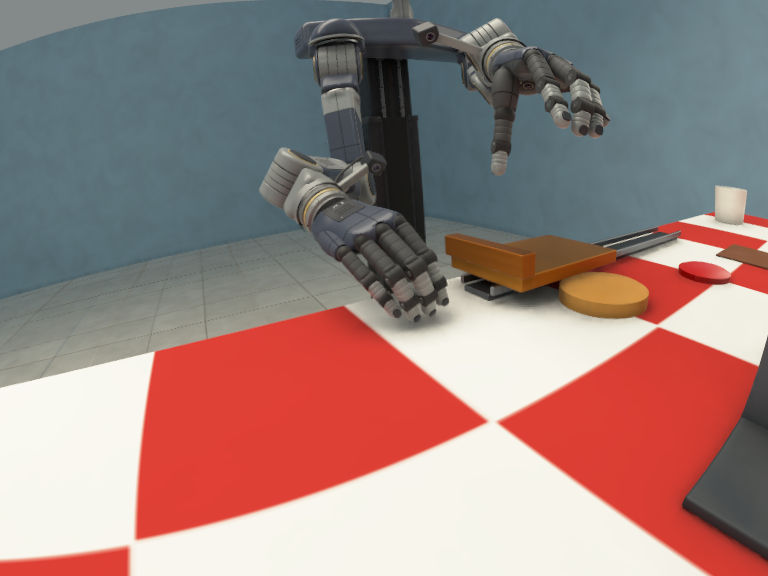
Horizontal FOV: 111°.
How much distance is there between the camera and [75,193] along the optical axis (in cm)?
416.1

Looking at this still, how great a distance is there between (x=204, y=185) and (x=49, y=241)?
8.088 feet

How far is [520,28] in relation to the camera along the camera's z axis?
332.9cm

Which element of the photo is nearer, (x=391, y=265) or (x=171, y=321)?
(x=391, y=265)

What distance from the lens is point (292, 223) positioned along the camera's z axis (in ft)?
18.78

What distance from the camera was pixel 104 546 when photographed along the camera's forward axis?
13.3 centimetres

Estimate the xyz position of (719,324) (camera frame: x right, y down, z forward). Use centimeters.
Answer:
(32.7, 3.6, 28.8)

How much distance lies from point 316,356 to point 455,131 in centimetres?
502.5

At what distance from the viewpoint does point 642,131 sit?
2.56m

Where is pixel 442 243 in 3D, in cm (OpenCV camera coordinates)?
(61.3, -46.6, 410.6)

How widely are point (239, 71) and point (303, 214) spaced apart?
559.8 centimetres

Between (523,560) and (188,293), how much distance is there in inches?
139.63

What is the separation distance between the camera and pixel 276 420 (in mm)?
242

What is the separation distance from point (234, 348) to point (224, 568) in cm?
23.6

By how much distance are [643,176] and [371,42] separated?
2.86 m

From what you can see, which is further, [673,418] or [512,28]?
[512,28]

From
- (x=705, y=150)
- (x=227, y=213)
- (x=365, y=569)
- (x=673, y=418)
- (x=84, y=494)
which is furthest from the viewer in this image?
(x=227, y=213)

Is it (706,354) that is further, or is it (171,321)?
(171,321)

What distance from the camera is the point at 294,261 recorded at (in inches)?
154.10

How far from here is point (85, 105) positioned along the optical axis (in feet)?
12.79

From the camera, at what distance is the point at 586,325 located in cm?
32.9

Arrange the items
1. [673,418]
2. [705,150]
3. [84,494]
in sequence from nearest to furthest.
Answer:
1. [84,494]
2. [673,418]
3. [705,150]

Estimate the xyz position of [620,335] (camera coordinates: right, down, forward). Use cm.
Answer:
(20.7, 4.1, 30.2)
